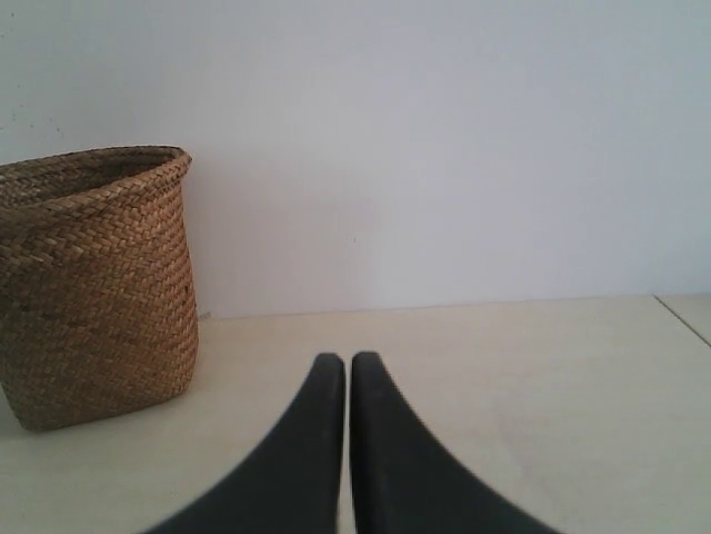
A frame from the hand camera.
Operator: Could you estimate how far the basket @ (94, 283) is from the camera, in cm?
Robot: 47.7 centimeters
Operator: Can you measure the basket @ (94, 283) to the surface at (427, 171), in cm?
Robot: 37.9 centimeters
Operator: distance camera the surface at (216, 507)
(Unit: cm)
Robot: 6.3 centimeters
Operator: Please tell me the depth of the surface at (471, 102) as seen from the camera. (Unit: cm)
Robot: 62.6 centimeters
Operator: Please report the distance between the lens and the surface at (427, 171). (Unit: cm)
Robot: 65.7 centimeters
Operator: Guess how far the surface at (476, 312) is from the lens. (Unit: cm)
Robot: 71.1 centimeters
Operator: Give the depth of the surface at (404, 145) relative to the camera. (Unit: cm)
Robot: 64.4 centimeters
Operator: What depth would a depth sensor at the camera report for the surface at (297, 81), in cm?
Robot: 61.6 centimeters
